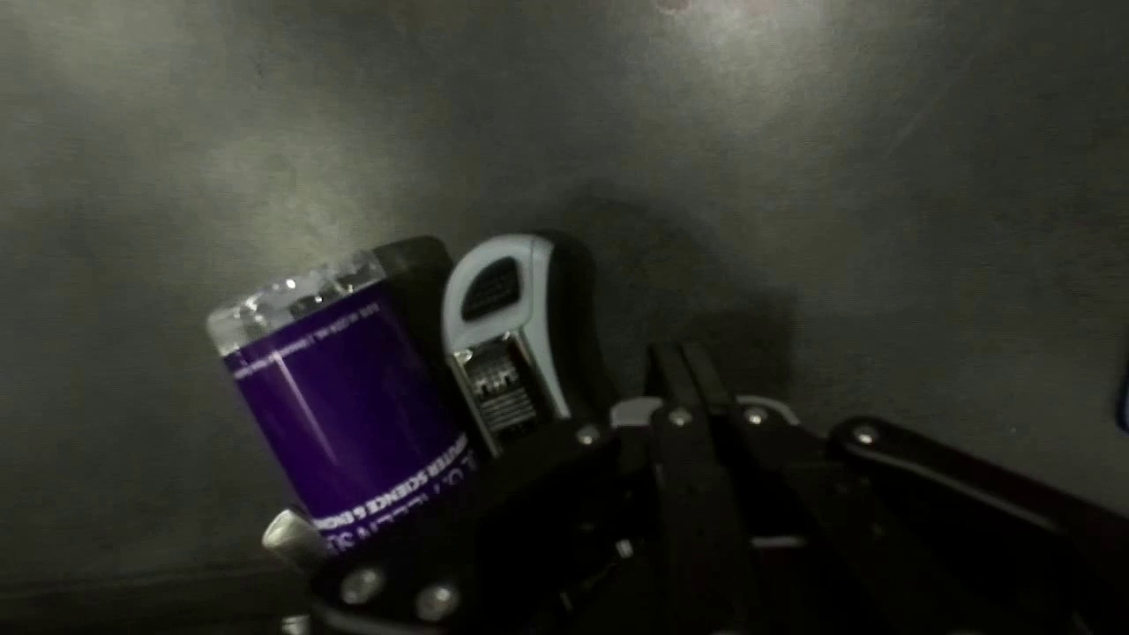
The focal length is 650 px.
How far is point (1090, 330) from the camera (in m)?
0.19
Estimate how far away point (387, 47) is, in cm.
18.7
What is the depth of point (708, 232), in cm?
19.1
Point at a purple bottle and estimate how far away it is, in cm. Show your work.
Location: (366, 439)
Edges: (266, 437), (421, 357)
Size in pixels = √((421 − 266)² + (437 − 357)²) = 174 px
Real size ≈ 4.3 cm
Depth = focal length × real size ÷ size in pixels = 650 × 4.3 ÷ 174 = 16.1 cm
